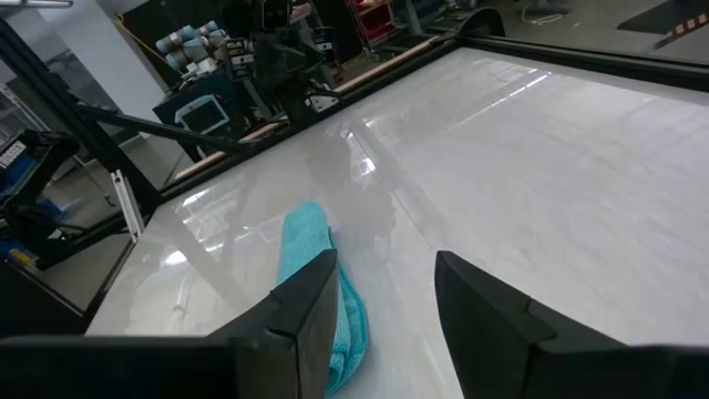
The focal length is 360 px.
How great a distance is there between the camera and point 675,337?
0.203 metres

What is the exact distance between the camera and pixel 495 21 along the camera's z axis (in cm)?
72.6

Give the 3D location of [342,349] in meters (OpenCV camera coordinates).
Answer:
(-0.008, 0.104, 0.253)

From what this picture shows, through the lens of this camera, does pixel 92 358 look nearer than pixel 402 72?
Yes

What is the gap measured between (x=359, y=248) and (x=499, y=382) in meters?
0.312

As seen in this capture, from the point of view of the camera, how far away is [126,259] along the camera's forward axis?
2.033ft

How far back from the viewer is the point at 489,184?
0.370 metres

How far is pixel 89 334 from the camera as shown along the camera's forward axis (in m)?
0.467

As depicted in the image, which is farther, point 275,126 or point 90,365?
point 275,126

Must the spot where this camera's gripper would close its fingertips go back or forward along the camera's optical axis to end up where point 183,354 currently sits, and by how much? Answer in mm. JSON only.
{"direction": "back", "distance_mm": 74}

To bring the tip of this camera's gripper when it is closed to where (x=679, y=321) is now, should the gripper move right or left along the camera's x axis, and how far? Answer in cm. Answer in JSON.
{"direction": "right", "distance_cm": 18.0}

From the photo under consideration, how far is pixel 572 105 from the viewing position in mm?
410

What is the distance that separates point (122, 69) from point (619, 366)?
435.0cm

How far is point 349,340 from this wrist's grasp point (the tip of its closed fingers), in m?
0.174

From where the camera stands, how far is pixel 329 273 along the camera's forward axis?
0.086 metres

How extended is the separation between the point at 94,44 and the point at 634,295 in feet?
14.454

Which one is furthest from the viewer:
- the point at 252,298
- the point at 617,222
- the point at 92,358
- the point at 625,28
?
the point at 625,28

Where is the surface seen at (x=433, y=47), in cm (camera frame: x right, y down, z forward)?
(17.1, -33.1, 76.7)

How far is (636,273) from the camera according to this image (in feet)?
0.784

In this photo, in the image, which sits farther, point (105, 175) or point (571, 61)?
point (105, 175)

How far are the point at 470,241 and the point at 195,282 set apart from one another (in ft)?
1.138

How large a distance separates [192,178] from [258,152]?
0.157 m

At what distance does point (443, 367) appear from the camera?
248 millimetres

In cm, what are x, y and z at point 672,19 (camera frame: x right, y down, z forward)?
(200.8, -114.7, 224.6)

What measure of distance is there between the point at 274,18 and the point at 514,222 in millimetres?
465

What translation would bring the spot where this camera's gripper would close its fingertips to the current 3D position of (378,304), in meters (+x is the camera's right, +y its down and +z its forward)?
(0.011, 0.070, 0.204)

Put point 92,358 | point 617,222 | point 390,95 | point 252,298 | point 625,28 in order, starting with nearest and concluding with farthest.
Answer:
point 92,358 < point 617,222 < point 252,298 < point 390,95 < point 625,28
